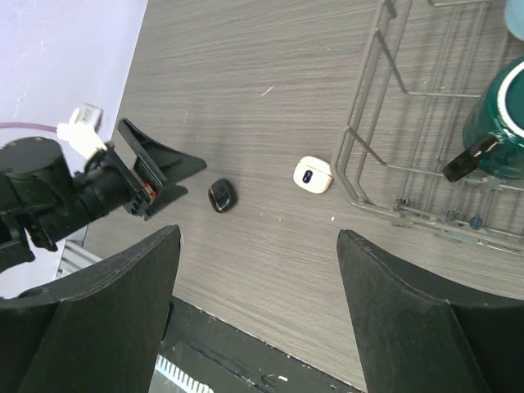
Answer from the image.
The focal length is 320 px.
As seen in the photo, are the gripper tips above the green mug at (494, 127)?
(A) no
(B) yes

(A)

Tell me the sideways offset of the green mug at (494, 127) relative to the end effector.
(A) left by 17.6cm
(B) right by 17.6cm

(B)

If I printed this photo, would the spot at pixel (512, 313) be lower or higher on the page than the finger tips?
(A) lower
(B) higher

(A)

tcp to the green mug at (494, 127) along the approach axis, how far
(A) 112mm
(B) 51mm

(A)

